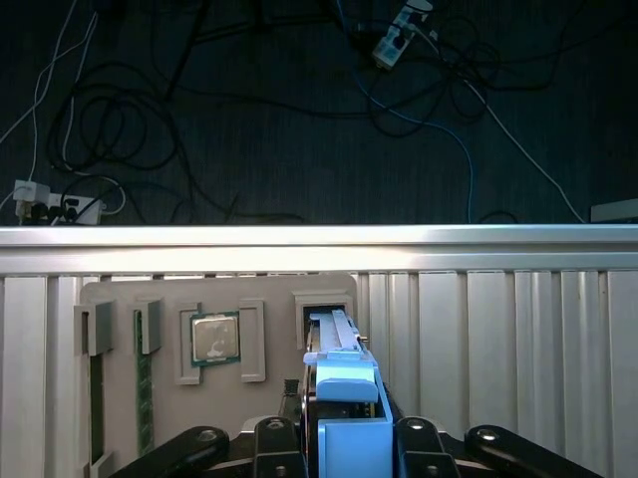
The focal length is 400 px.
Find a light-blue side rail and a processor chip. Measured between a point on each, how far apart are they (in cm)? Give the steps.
Light-blue side rail: pixel (351, 423), depth ≈ 11.0 cm
Processor chip: pixel (214, 339), depth ≈ 28.6 cm
Offset across the image ≈ 8.7 cm
Depth offset = 28.6 - 11.0 = 17.6 cm
Distance = √(offset across the image² + depth offset²) = √(8.7² + 17.6²) = 19.6 cm
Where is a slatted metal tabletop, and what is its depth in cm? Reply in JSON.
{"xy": [498, 349], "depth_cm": 31.3}
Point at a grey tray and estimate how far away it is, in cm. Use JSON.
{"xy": [269, 299], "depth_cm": 29.6}
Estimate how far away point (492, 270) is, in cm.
31.6
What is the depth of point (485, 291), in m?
0.315
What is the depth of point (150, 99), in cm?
112.0
